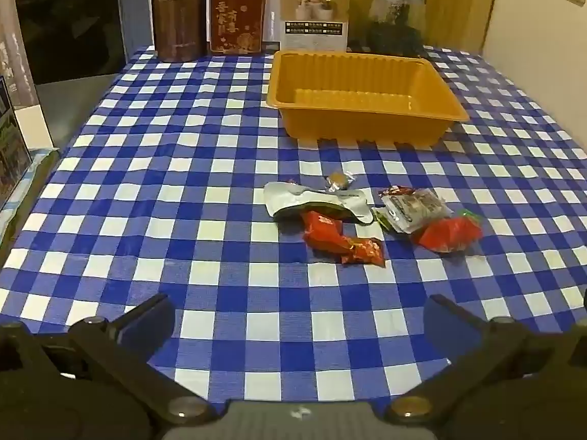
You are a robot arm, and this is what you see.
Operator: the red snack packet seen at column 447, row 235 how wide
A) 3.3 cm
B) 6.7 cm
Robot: A
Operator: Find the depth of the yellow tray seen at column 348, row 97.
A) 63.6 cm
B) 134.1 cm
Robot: A
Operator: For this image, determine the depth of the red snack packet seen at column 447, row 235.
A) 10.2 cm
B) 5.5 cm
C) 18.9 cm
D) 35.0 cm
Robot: D
